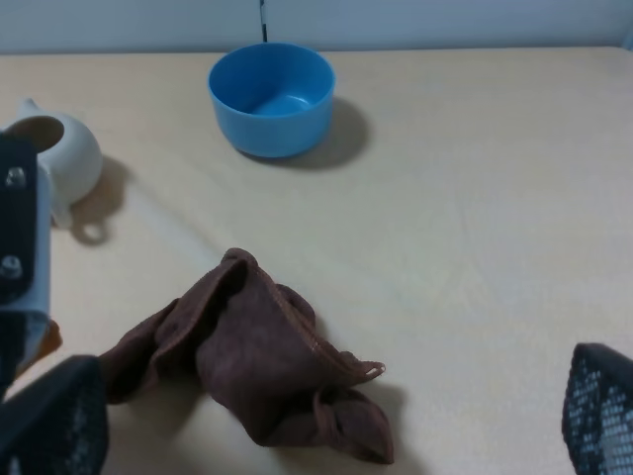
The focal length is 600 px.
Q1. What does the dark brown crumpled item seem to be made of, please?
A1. Soft fabric

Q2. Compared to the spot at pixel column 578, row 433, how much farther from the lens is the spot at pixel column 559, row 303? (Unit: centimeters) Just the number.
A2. 34.0

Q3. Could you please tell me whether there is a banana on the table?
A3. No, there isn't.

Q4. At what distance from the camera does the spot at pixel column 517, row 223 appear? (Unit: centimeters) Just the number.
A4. 51.2

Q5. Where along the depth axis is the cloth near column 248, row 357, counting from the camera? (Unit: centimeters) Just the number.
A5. 35.4

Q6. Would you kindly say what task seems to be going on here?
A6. Possibly tidying or manipulating tabletop items

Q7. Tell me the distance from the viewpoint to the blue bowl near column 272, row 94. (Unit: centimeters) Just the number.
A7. 61.5

